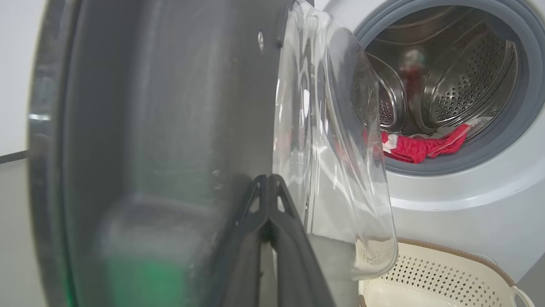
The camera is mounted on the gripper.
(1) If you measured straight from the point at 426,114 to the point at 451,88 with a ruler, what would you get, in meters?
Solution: 0.10
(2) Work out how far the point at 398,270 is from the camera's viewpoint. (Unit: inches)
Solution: 22
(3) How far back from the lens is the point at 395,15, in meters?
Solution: 0.35
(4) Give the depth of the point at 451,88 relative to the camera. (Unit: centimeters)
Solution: 65
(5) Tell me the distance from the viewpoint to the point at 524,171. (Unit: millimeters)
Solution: 398
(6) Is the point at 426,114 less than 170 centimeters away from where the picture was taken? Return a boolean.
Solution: True
